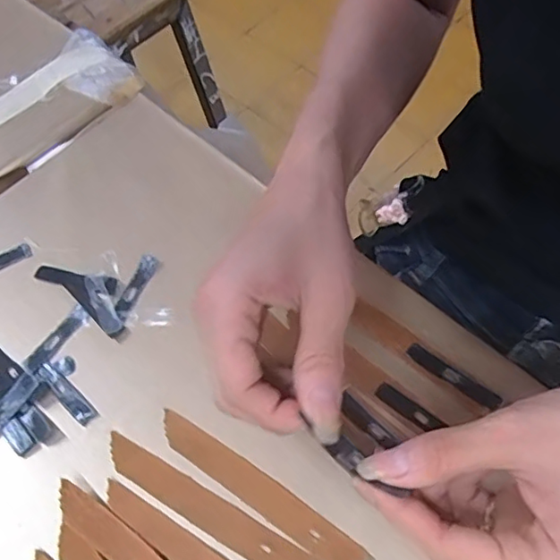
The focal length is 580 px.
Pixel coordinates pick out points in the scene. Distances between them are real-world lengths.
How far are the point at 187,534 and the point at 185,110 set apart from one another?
132.9cm

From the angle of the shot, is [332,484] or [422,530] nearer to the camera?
[422,530]

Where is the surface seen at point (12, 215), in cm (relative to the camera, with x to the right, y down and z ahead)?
(-17.4, -4.1, 37.3)

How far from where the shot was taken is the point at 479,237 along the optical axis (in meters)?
0.37

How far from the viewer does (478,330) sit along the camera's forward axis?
1.231 ft

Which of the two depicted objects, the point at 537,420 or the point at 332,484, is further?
the point at 332,484

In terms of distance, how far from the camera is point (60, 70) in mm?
434

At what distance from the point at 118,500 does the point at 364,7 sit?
12.66 inches

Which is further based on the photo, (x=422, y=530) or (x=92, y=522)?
(x=92, y=522)

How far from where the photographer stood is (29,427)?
0.30 meters

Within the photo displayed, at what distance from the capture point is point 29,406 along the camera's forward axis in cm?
30.3

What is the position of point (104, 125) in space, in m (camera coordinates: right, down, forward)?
(-0.124, -0.108, 0.413)

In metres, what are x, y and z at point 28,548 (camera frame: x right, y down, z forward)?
(-0.122, 0.130, 0.267)

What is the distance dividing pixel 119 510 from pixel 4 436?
0.249 feet

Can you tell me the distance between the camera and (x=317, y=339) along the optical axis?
23.9 cm

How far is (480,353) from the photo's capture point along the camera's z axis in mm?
314

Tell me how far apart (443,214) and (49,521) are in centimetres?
29.8

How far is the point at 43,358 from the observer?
320mm

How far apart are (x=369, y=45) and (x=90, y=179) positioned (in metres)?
0.20

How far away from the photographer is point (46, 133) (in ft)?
1.34

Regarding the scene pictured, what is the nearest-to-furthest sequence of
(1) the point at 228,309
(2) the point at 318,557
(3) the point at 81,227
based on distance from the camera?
(1) the point at 228,309, (2) the point at 318,557, (3) the point at 81,227

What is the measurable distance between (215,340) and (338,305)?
0.05 meters

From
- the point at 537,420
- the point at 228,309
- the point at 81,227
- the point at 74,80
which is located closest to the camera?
the point at 537,420
